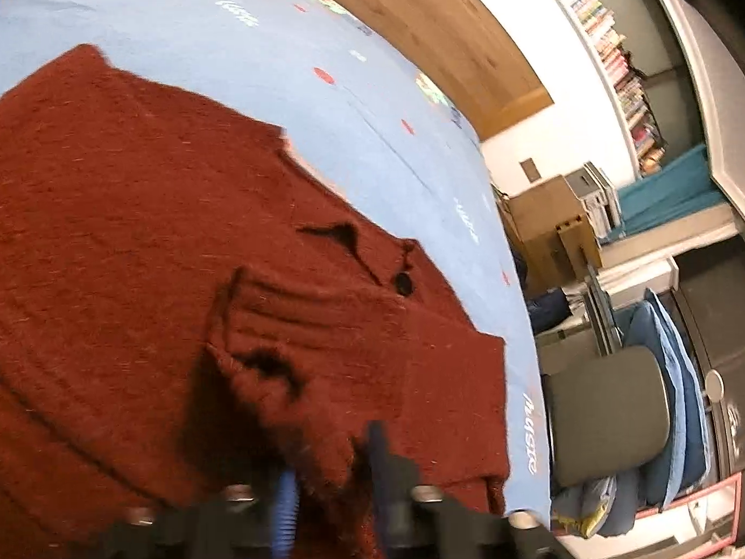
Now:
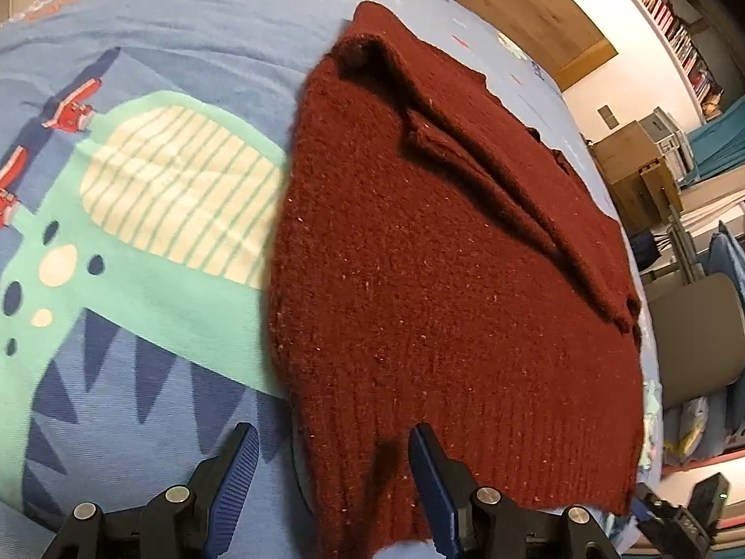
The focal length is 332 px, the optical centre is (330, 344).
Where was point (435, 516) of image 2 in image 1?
on the gripper
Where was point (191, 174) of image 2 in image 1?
out of view
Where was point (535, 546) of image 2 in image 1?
on the gripper
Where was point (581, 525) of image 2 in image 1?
on the gripper
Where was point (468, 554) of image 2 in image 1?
on the gripper
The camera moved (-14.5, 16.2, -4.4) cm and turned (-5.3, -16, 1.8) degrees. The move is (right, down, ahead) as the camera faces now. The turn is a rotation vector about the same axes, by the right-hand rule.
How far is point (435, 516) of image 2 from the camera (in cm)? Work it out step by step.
Same point in image 1: it moves with the camera, so can't triangulate
Depth by eye ≈ 8.1 cm
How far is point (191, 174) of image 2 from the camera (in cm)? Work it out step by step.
Same point in image 1: out of view, so can't triangulate
Depth by eye ≈ 12.1 cm
